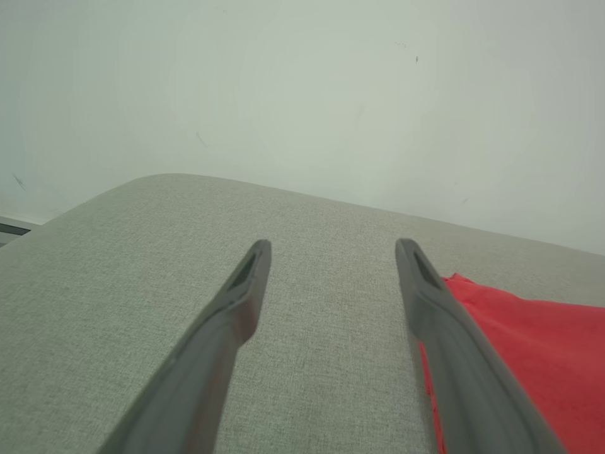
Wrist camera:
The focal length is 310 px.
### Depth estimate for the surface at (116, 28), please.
about 60.1 cm

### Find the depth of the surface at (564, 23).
about 48.5 cm

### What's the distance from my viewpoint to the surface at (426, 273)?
about 8.6 cm

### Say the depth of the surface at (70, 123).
about 69.1 cm

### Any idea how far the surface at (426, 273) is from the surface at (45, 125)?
about 88.9 cm

